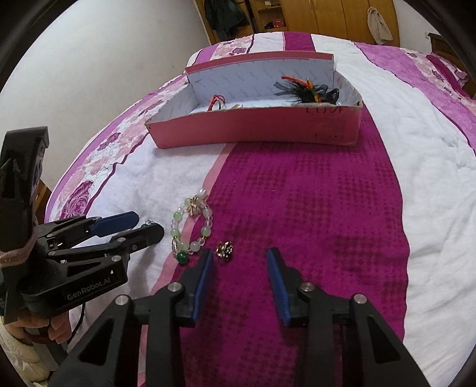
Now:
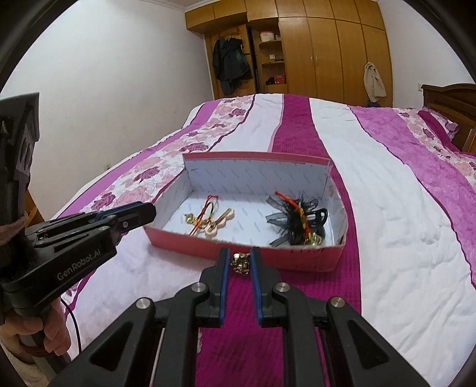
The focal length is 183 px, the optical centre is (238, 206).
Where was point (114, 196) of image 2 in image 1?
[119, 133]
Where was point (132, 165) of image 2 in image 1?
[136, 108]
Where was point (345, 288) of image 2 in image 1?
[373, 159]
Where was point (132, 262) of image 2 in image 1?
[137, 169]
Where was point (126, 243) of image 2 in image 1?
[132, 158]
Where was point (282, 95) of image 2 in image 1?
[282, 33]
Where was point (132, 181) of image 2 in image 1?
[137, 117]
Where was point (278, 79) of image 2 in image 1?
[277, 23]
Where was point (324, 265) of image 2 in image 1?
[345, 133]
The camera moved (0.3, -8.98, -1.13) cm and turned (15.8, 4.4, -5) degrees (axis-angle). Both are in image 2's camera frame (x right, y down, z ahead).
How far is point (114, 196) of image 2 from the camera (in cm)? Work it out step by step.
In image 1: (119, 133)
Lens distortion: too large to triangulate
Depth ≈ 42.1 cm
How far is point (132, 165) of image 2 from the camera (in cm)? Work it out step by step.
In image 1: (136, 108)
Lens distortion: too large to triangulate
Depth ≈ 61.1 cm
